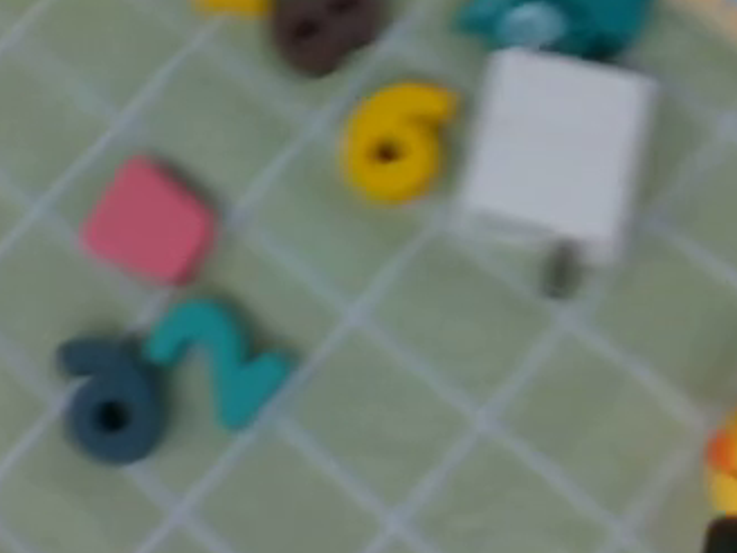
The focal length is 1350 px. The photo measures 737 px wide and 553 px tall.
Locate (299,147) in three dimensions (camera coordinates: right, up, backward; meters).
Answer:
(-0.022, 0.042, -0.439)

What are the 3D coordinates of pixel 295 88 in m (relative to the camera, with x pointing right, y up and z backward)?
(-0.024, 0.062, -0.443)

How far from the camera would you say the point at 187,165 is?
1.431 feet

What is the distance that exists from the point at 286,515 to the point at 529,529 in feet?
0.23

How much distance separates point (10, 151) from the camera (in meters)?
0.44

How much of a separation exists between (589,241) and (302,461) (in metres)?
0.11

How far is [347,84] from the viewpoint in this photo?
444 millimetres

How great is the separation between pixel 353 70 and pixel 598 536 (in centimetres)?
16.4

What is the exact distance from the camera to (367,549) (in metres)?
0.41

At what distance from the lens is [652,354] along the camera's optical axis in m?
0.42

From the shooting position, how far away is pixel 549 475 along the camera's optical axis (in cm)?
41.5

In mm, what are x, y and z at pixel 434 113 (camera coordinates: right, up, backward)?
(21, 52, -431)

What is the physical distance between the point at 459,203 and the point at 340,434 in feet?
0.27

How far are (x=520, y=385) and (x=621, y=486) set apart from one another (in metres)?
0.04

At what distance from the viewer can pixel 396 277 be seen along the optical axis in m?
0.43

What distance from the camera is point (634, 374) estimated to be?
0.42 meters

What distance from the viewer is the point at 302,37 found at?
44.6cm

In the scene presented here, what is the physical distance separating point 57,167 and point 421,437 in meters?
0.14
